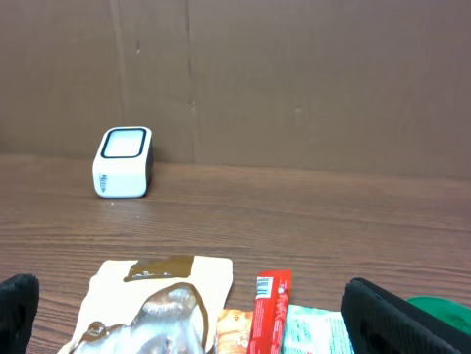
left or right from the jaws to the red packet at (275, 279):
right
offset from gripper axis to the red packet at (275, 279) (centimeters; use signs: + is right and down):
[7.6, 14.0]
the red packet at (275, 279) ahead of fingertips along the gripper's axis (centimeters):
15.8
